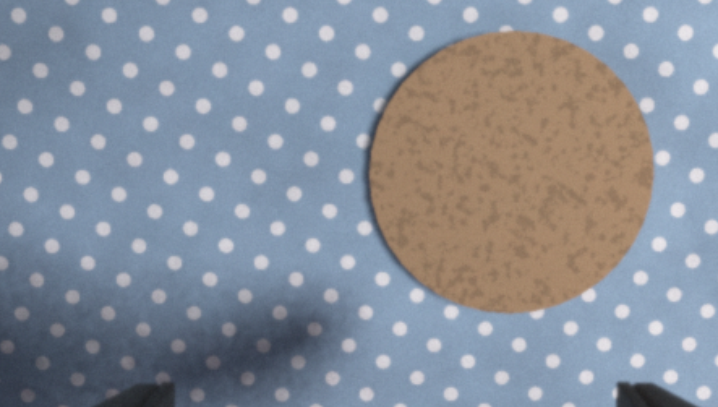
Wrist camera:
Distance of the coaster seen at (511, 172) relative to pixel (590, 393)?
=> ~8.1 centimetres
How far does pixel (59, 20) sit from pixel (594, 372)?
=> ~20.7 centimetres
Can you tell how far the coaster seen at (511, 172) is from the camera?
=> ~23.6 centimetres
